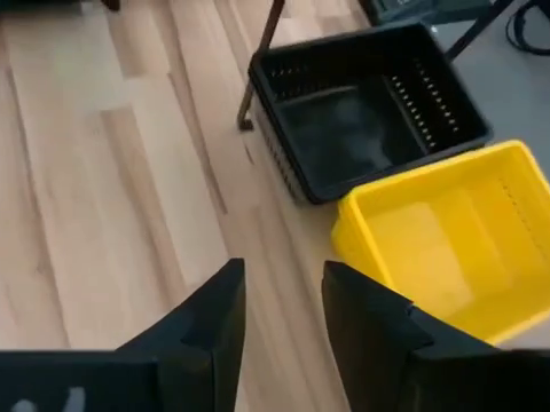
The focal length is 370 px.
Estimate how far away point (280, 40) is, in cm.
41.0
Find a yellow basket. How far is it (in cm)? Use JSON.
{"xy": [455, 229], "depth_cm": 34.6}
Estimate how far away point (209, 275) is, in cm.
31.4
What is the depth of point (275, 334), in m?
0.309
